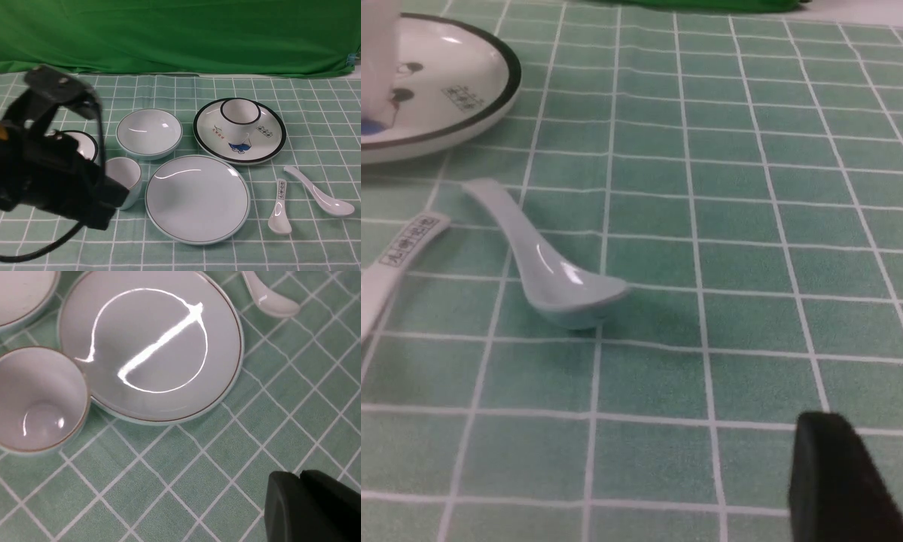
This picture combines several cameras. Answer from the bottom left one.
Camera distance of the cup at (31, 399)? Answer in a sentence. Answer: The cup at (31, 399) sits about 29.5 cm away.
What is the distance between the camera and pixel (255, 313)? Answer in a sentence. Answer: That's 39.6 cm.
What's the front-to-back distance from pixel (49, 425) to pixel (289, 384), relative to the camera? Tell me briefly. Answer: Roughly 8.1 cm.
How far back from the lens is the plate at (150, 346)? Tell me briefly. Answer: Looks like 34.1 cm.
Pixel (326, 323) is how far from the camera? Tell me briefly. Answer: Roughly 42.2 cm.
For this image, determine the depth of pixel (228, 433). Tell me briefly. Answer: 34.1 cm, roughly.
What depth does the camera see pixel (278, 376) at? Answer in a sentence. Answer: The camera is 37.8 cm from pixel (278, 376).
